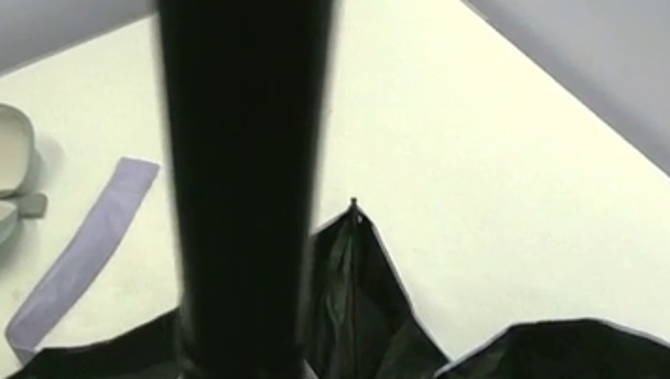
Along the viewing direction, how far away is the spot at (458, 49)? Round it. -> In camera coordinates, the spot at (458, 49) has a depth of 0.72 metres.
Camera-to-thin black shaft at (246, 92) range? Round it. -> The estimated depth of the thin black shaft at (246, 92) from the camera is 0.05 metres.
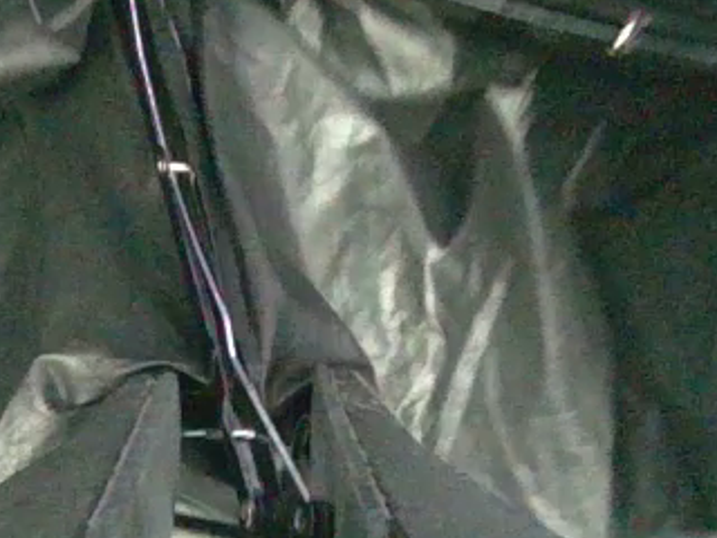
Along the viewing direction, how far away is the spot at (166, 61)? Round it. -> In camera coordinates, the spot at (166, 61) has a depth of 0.17 metres.
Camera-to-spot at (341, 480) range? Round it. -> The estimated depth of the spot at (341, 480) from the camera is 0.10 metres.
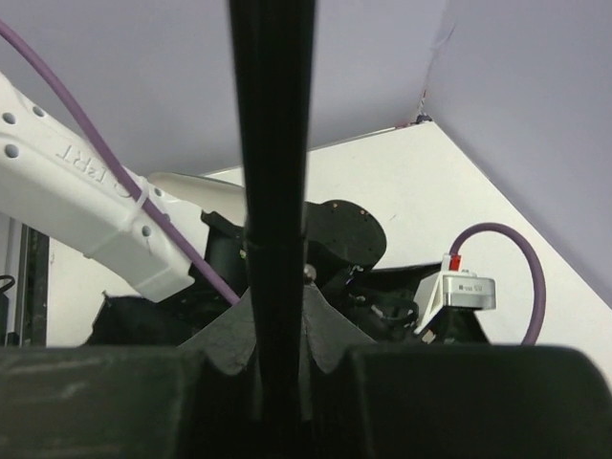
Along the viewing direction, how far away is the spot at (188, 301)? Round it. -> In camera coordinates, the spot at (188, 301) has a depth of 0.30 metres.
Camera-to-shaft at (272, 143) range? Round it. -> The estimated depth of the shaft at (272, 143) from the camera is 0.05 metres.
